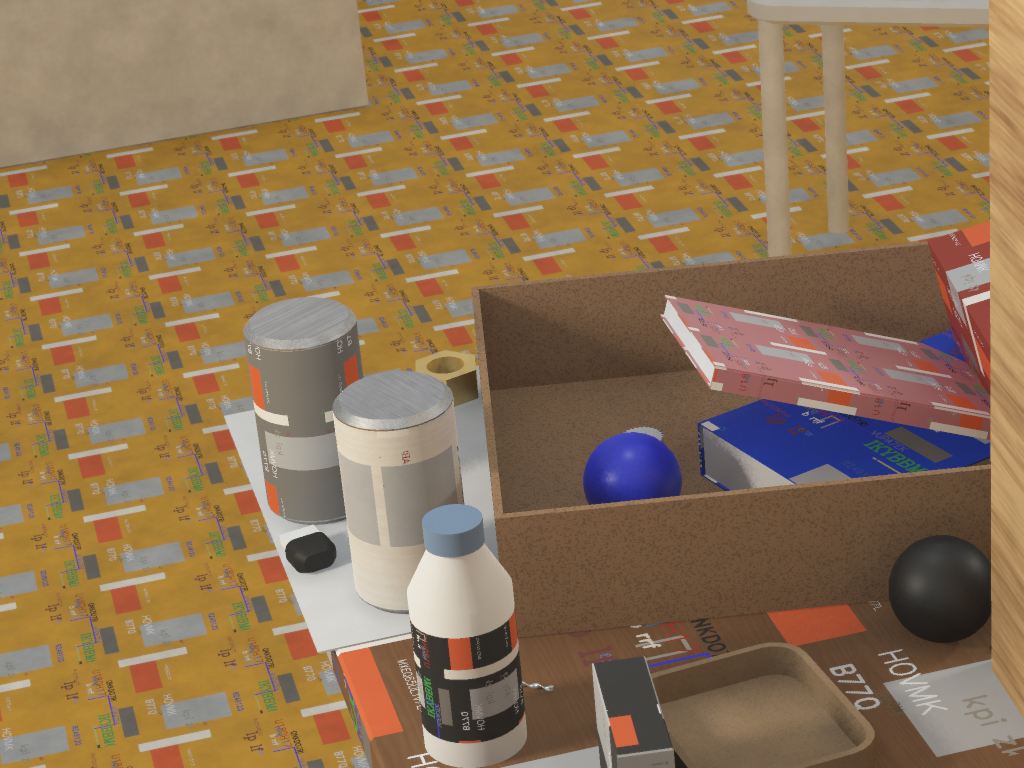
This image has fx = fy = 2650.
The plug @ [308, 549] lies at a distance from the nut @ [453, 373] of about 0.7 ft.
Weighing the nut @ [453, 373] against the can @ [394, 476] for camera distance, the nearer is the can.
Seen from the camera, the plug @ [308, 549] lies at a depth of 5.0 ft.
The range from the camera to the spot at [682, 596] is 4.7 ft.
